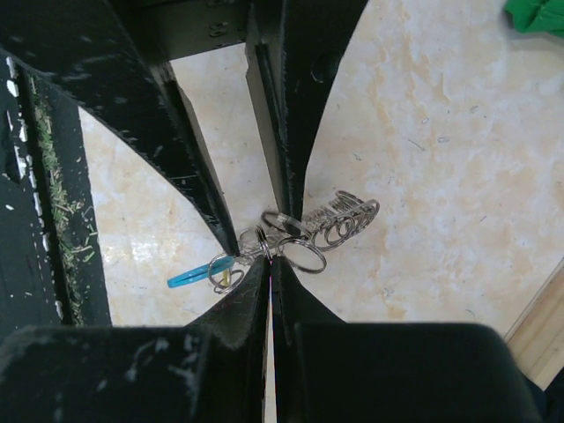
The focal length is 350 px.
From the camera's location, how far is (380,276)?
338 millimetres

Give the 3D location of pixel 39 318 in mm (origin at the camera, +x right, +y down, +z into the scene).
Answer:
(-218, 94, 307)

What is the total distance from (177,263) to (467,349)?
0.303 meters

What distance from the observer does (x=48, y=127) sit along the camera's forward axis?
0.285m

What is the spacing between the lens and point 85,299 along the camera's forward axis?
32.7cm

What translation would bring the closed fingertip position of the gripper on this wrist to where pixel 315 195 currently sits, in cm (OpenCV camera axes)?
(3.4, -3.7, 16.3)

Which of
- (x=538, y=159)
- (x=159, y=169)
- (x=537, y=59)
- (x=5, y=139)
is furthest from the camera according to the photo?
(x=538, y=159)

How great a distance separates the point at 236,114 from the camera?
28.7 cm

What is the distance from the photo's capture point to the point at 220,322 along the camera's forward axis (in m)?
0.077

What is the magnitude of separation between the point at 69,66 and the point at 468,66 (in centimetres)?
32.7

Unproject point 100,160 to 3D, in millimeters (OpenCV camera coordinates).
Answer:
(-150, -44, 283)

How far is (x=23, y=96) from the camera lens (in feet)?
0.886

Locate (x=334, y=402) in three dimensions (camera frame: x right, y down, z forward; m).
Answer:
(0.005, 0.016, 0.030)

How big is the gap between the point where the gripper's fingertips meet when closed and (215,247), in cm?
17.3

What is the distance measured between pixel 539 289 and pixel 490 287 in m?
0.058

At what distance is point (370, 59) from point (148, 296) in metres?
0.286

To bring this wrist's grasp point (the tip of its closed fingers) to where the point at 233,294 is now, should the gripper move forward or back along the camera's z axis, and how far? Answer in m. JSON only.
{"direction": "back", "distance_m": 0.051}

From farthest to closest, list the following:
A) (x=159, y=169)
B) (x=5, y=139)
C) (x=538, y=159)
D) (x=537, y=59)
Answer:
(x=538, y=159), (x=537, y=59), (x=5, y=139), (x=159, y=169)

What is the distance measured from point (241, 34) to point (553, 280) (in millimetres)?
401

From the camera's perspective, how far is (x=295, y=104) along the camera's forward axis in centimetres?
9.1

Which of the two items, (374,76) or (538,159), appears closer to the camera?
(374,76)

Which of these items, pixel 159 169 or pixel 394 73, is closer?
pixel 159 169

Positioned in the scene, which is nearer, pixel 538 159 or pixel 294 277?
pixel 294 277

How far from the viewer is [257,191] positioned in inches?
11.97

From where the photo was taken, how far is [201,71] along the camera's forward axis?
10.86 inches

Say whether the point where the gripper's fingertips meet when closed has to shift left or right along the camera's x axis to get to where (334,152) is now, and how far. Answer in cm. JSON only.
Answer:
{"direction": "right", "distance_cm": 5.0}

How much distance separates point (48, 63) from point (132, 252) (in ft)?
0.883
